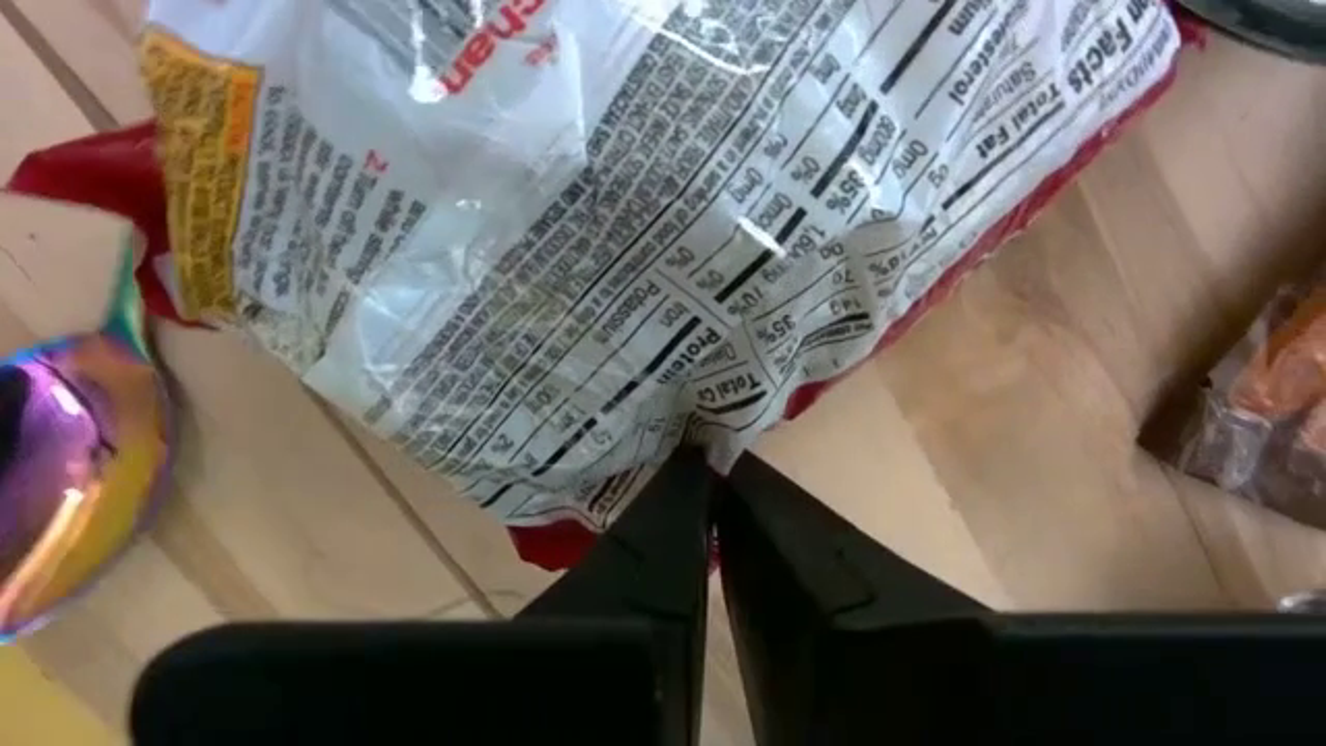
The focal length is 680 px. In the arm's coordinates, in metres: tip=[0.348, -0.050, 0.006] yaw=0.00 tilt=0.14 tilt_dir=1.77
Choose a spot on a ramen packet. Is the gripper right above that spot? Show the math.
Ramen packet: pixel (568, 220)
Going straight down, the gripper lands at: (720, 453)
Gap right in the image ≈ -0.020 m
Gap up in the image ≈ 0.041 m
Image right, in the arm's axes = (cos(yaw), sin(yaw)) = (cos(0.00), sin(0.00)) = (1.000, 0.000)
Image up, in the arm's axes = (-sin(yaw), cos(yaw)) = (0.000, 1.000)
Move = gap right × image right + gap up × image up = -0.020 × (1.000, 0.000) + 0.041 × (0.000, 1.000) = (-0.020, 0.041) m
Target = tip + move = (0.348, -0.050) + (-0.020, 0.041) = (0.328, -0.009) m
Length of the move = √((-0.020)² + 0.041²) = 0.046 m
Lined up (within 0.02 m)? 0.046 ≥ 0.02, so no
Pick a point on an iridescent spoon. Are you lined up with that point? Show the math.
Iridescent spoon: pixel (85, 403)
Going straight down, the gripper lands at: (720, 453)
Gap right in the image ≈ -0.105 m
Gap up in the image ≈ 0.013 m
Image right, in the arm's axes = (cos(yaw), sin(yaw)) = (cos(0.00), sin(0.00)) = (1.000, 0.000)
Image up, in the arm's axes = (-sin(yaw), cos(yaw)) = (0.000, 1.000)
Move = gap right × image right + gap up × image up = -0.105 × (1.000, 0.000) + 0.013 × (0.000, 1.000) = (-0.105, 0.013) m
Target = tip + move = (0.348, -0.050) + (-0.105, 0.013) = (0.243, -0.037) m
Length of the move = √((-0.105)² + 0.013²) = 0.106 m
Lined up (within 0.02 m)? 0.106 ≥ 0.02, so no
